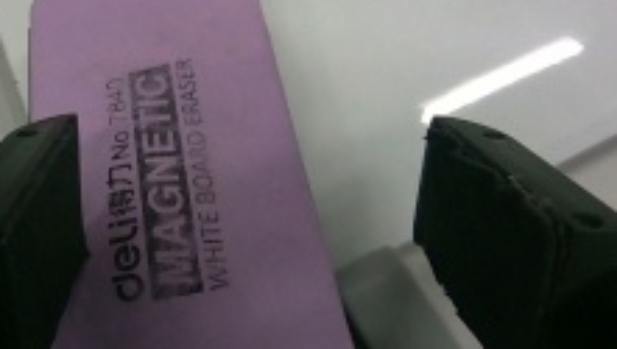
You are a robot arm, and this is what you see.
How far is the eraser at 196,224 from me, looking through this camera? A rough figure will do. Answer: Around 96mm.
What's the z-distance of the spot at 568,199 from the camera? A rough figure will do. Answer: About 79mm.
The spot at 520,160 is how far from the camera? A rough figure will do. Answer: Its depth is about 89mm.
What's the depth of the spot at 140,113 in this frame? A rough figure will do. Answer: 109mm.
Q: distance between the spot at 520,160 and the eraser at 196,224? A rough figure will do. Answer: It's about 48mm.
